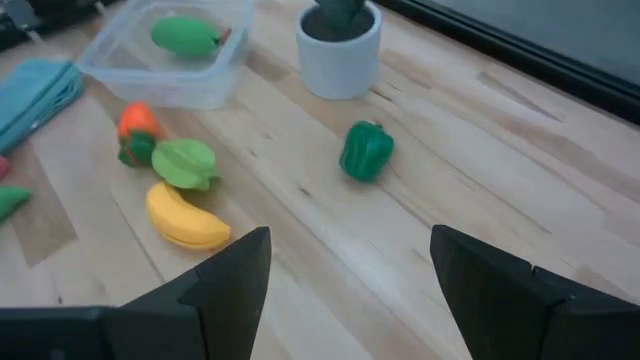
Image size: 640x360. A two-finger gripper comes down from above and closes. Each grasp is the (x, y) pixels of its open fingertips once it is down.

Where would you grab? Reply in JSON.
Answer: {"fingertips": [[330, 158], [402, 162]]}

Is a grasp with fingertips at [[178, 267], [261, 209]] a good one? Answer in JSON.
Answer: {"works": false, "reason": "slips"}

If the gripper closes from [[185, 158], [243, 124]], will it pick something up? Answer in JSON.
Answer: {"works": false, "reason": "finger_hits_object"}

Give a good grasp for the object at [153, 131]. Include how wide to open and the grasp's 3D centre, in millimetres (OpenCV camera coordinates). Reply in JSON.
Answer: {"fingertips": [[152, 183], [214, 147]], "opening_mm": 72, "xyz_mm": [-144, -18, 340]}

